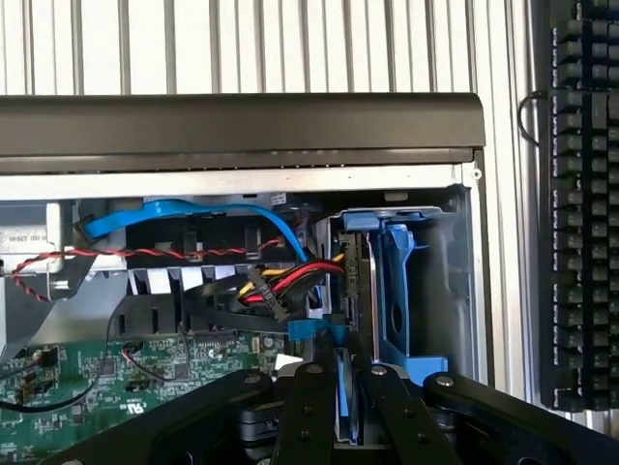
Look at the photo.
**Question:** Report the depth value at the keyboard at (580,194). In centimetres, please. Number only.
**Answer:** 33.6

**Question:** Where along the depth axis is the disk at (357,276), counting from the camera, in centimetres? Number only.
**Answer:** 18.7

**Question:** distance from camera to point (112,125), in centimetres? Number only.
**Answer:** 16.7

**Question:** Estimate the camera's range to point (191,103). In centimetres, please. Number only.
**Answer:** 17.2

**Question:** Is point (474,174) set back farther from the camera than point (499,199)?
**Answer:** no

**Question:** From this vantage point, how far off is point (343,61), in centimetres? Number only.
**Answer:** 35.8

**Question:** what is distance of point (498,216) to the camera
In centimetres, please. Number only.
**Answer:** 36.8

